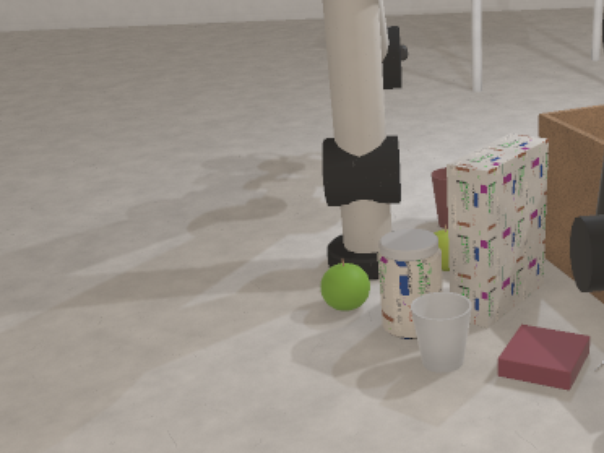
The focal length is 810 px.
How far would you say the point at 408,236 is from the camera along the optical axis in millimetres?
1045

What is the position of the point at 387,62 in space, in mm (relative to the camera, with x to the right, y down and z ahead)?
(143, -268, 1367)

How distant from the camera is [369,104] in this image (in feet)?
3.836

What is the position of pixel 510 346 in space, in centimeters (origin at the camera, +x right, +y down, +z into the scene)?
(25.4, 14.5, 95.4)

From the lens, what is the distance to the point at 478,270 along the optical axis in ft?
3.383

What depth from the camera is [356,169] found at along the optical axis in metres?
1.185

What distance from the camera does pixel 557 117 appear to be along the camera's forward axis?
1.190 meters

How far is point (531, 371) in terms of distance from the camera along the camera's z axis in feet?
2.997

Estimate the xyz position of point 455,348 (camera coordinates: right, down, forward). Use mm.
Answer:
(184, 145, 948)

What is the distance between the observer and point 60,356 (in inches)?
43.85

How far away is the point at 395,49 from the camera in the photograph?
1.361 metres

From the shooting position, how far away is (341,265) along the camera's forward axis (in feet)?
3.724
